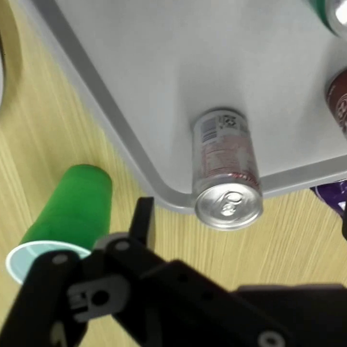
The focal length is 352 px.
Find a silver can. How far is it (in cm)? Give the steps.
Location: (225, 153)
Opposite edges: (192, 175), (256, 164)
Apparent size = sqrt((256 - 192)^2 + (175 - 164)^2) = 65 px
Actual size: about 5.2 cm
Distance = focal length * actual size / apparent size = 352 * 5.2 / 65 = 28.2 cm
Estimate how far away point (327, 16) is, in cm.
18.1
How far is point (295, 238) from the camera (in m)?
0.47
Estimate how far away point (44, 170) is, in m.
0.40
